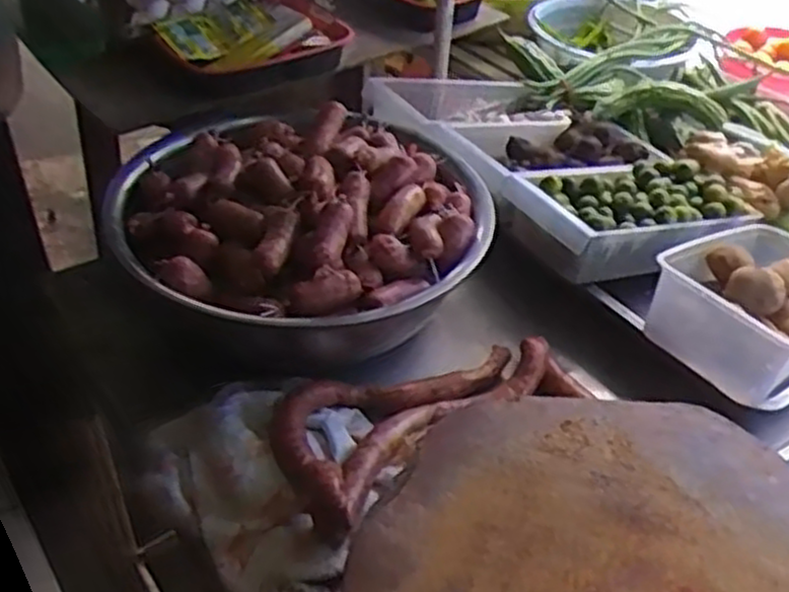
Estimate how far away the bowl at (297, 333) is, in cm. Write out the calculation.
Opposite edges: (101, 240), (495, 220)
True span ~ 40.5 cm
Span in pixels = sqrt((495 - 101)**2 + (240 - 220)**2) = 395 px
Focal length ~ 810 px
Distance from the camera = focal length * true span / span in pixels = 810 * 40.5 / 395 = 83.1 cm
